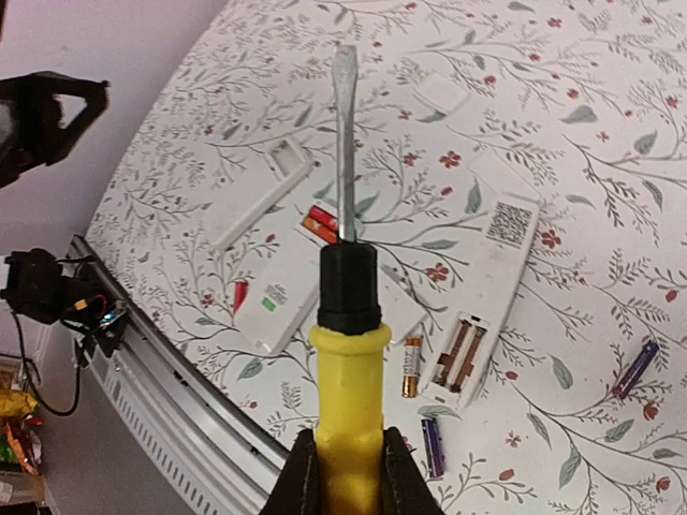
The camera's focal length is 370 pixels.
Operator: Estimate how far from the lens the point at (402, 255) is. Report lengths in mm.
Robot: 283 millimeters
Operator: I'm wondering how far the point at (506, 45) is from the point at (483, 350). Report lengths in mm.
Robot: 285 millimeters
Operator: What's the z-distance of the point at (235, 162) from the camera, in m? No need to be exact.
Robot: 0.40 meters
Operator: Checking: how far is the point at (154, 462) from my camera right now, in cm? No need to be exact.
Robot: 33 centimeters
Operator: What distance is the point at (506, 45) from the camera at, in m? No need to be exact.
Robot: 0.29 meters
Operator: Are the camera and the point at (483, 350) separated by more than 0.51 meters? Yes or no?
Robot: no
